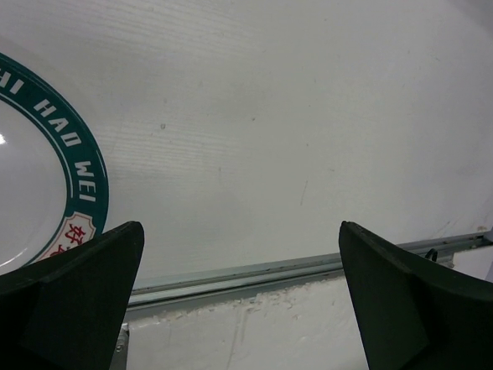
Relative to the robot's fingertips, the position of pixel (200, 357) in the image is lower.
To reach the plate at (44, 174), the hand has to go left.
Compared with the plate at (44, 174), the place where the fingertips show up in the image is lower.
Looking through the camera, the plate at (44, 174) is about 23 cm away.
